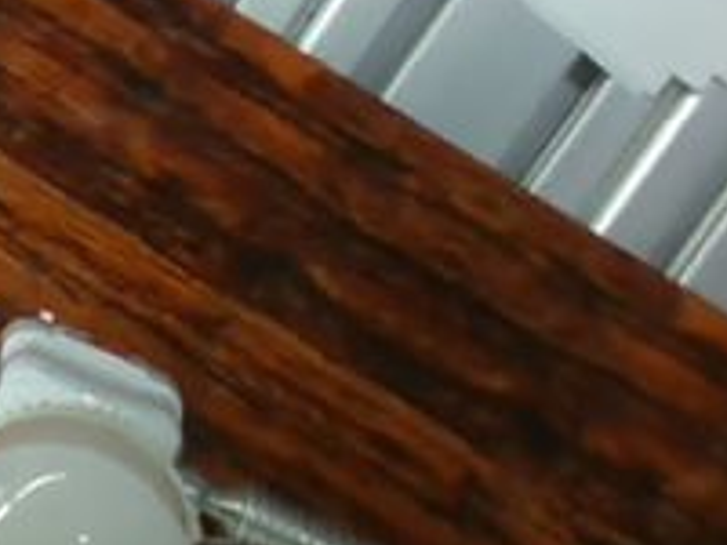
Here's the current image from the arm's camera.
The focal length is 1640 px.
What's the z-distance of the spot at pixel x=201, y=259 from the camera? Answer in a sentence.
From the lens, the spot at pixel x=201, y=259 is about 14.7 in away.
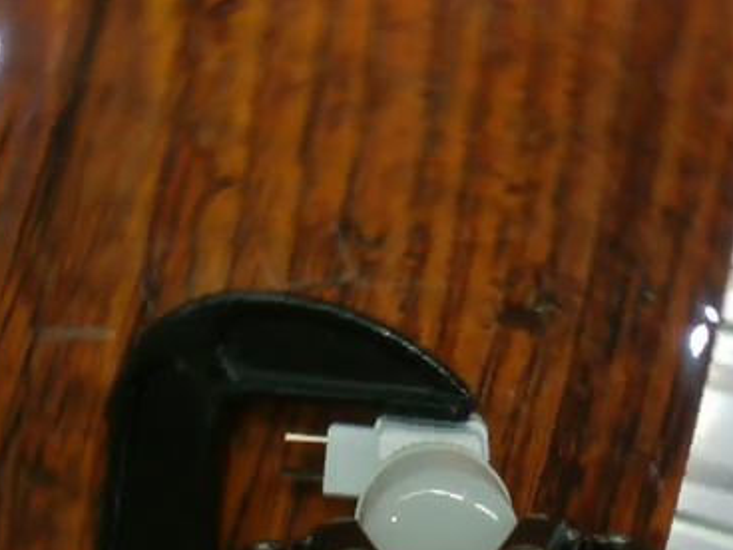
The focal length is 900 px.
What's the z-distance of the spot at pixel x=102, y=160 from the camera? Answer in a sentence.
From the lens, the spot at pixel x=102, y=160 is about 14.6 in away.
